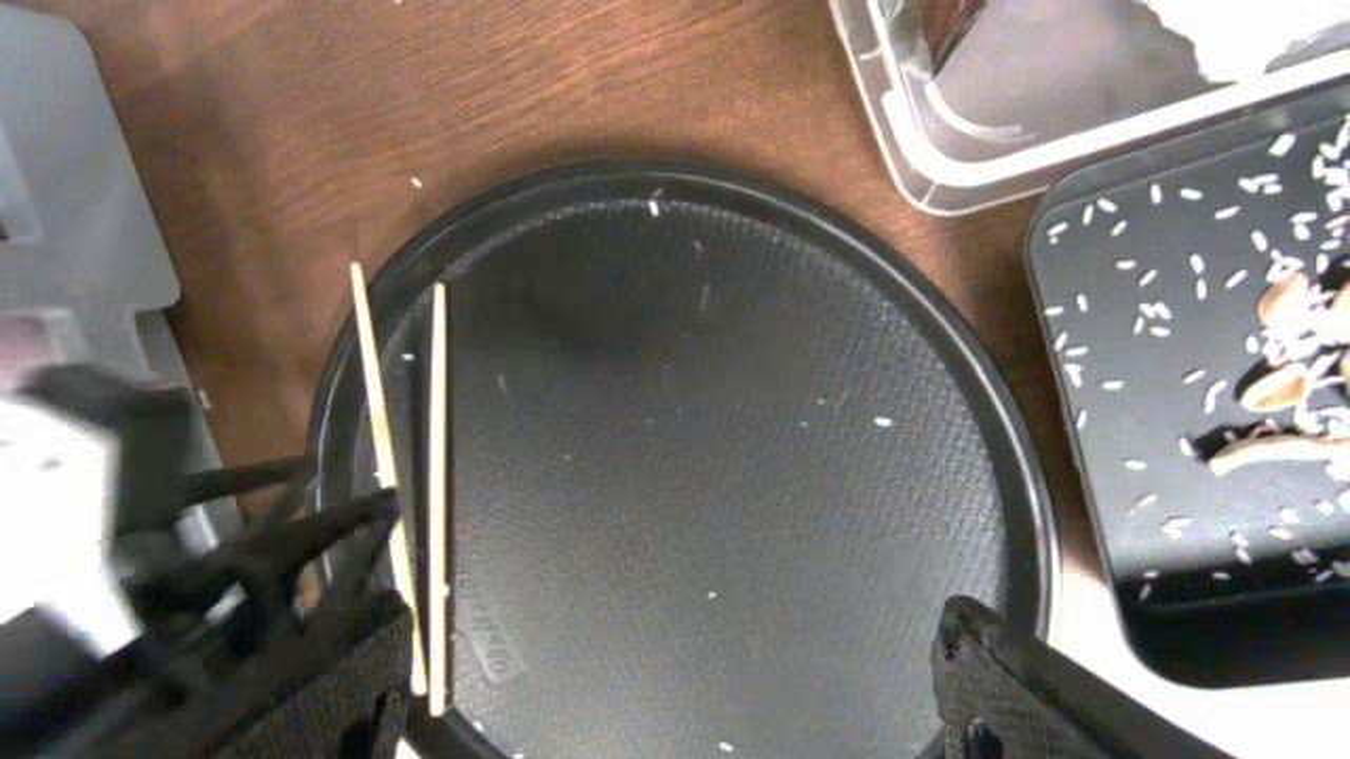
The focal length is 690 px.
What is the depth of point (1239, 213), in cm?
24.1
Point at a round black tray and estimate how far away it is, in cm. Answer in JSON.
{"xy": [737, 422], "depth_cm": 30.8}
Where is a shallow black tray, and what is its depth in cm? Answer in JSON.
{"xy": [1182, 317], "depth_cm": 25.2}
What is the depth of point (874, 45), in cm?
26.5
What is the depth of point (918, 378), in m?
0.282
